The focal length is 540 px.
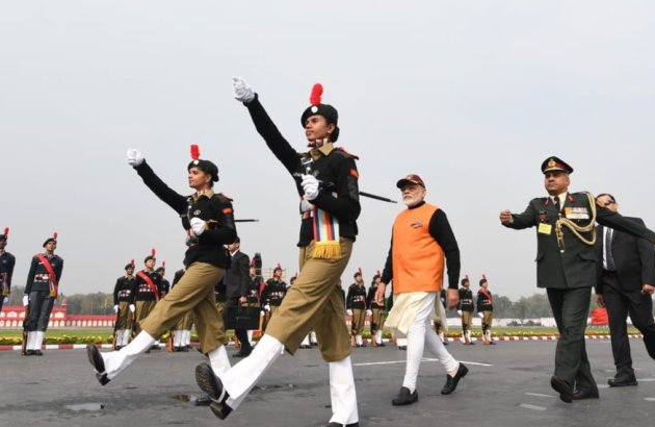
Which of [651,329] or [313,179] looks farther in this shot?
[651,329]

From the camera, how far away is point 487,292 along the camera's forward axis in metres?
18.5

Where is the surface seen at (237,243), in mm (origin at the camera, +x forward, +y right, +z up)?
(10816, -1814, -597)

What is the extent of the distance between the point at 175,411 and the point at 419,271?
2476 millimetres

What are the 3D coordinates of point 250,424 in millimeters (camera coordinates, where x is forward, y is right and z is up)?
(3564, -511, -1386)

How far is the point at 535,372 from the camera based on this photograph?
24.1 ft

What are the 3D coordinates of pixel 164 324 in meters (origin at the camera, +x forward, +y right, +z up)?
(4.20, -1.27, -0.87)

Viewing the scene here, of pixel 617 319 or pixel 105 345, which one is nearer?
pixel 617 319

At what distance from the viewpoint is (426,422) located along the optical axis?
3707 millimetres

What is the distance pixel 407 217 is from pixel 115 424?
3.16 metres

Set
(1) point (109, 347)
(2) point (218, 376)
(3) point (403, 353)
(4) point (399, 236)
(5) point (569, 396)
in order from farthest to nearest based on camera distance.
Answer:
(1) point (109, 347), (3) point (403, 353), (4) point (399, 236), (5) point (569, 396), (2) point (218, 376)

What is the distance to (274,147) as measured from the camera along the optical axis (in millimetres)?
3624

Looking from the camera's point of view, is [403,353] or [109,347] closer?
[403,353]

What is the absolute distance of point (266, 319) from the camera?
50.1 ft

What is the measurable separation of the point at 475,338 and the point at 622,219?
1795 cm

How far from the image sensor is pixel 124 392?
504 centimetres

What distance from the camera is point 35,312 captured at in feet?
37.9

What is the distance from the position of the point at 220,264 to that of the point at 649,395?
422 centimetres

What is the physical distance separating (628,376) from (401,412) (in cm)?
334

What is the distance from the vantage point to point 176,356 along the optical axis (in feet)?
35.2

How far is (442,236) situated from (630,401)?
2144 mm

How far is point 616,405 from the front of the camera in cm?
458

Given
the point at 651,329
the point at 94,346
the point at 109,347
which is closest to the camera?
the point at 94,346
